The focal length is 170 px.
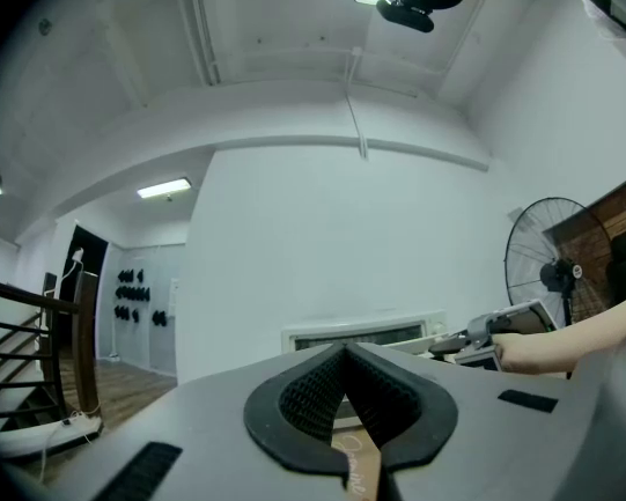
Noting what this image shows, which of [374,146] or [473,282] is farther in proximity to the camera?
[374,146]

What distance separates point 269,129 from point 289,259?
948mm

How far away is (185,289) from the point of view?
778mm

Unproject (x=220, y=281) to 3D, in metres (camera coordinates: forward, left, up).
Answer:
(0.791, 0.441, -0.144)

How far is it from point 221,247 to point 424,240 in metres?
1.076

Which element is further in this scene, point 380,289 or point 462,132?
point 462,132

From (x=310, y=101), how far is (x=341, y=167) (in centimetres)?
82.4

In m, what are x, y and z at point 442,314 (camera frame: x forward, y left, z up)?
(0.367, -0.337, -0.169)

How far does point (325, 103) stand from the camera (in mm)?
1236

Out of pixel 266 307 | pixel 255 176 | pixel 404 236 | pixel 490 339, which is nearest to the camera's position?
pixel 490 339

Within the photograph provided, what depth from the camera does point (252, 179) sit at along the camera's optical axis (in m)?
0.988

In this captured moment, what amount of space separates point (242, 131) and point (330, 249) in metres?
1.052

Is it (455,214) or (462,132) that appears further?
(462,132)

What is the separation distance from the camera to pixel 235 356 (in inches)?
26.50

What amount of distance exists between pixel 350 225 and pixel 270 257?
1.410 feet

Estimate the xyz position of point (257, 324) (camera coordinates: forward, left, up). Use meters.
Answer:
(0.723, 0.248, -0.320)

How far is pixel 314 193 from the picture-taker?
947mm

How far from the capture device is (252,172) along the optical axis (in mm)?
1007

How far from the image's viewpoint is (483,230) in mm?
870

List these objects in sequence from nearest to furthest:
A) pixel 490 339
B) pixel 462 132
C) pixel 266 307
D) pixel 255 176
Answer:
1. pixel 490 339
2. pixel 266 307
3. pixel 255 176
4. pixel 462 132

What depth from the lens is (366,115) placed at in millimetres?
1170

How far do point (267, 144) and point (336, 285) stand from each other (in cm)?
102.5

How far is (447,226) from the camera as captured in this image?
881 mm
